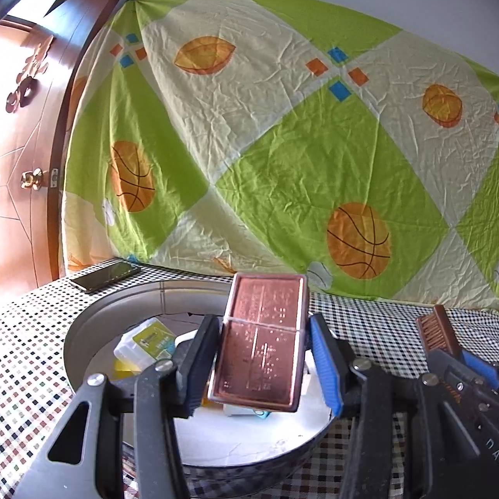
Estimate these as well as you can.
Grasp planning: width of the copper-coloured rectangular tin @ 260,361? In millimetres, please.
41
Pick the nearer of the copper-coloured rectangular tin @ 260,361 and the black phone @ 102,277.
copper-coloured rectangular tin
